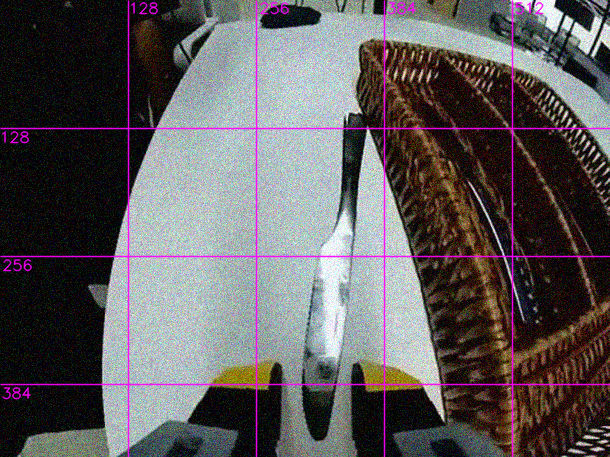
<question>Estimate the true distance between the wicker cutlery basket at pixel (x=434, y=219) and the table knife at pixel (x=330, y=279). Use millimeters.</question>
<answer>about 63 mm</answer>
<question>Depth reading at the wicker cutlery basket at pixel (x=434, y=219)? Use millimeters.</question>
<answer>about 119 mm</answer>
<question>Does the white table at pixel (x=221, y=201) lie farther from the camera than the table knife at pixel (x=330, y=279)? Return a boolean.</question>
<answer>true</answer>
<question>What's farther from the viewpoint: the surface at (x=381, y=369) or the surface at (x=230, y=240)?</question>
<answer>the surface at (x=230, y=240)</answer>
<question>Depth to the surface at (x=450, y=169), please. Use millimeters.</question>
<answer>about 174 mm</answer>
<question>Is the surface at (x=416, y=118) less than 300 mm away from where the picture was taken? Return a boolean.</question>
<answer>true</answer>
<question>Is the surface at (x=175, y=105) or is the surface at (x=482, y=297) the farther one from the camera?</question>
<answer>the surface at (x=175, y=105)</answer>
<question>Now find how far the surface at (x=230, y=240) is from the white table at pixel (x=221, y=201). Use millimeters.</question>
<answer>about 31 mm</answer>
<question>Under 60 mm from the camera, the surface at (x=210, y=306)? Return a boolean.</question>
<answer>false</answer>
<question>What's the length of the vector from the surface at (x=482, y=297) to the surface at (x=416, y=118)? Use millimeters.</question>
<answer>about 100 mm</answer>
